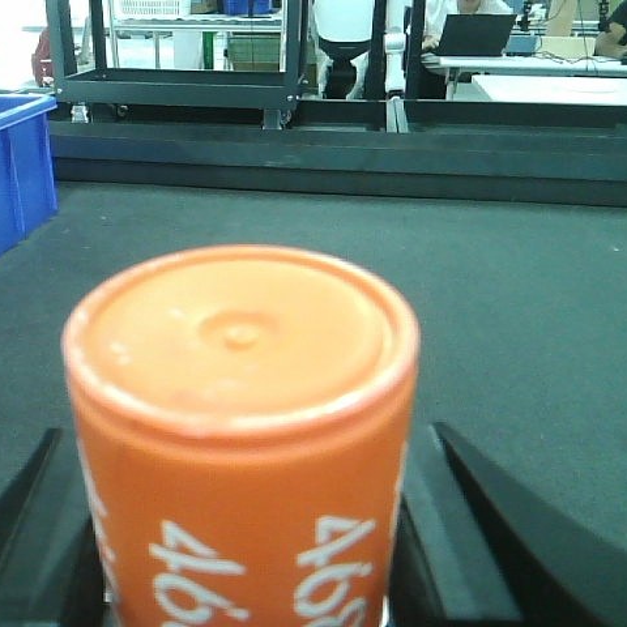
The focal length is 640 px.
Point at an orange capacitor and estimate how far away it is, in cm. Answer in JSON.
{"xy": [241, 393], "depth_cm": 7.2}
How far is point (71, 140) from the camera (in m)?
1.122
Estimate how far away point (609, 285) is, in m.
0.742
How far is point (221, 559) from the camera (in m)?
0.075
